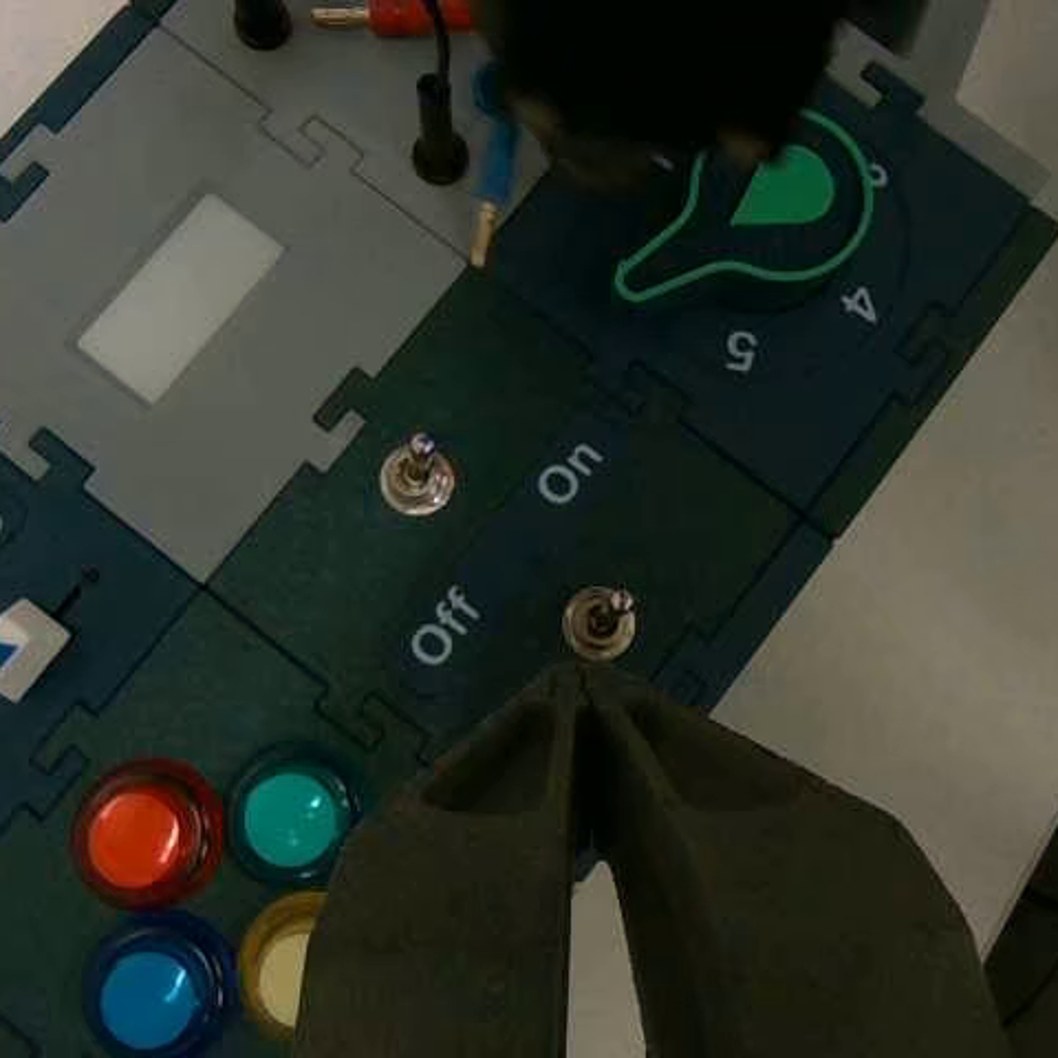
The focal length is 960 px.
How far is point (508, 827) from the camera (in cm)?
8.6
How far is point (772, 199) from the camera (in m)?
0.213
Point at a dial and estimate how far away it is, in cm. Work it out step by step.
Location: (781, 197)
Edge pixels: (616, 284), (871, 178)
Span in pixels = √((871 - 616)² + (284 - 178)²) = 276 px
Physical span ≈ 6.1 cm
Depth = focal length · physical span / span in pixels = 960 · 6.1 / 276 = 21.2 cm
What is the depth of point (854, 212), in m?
0.214
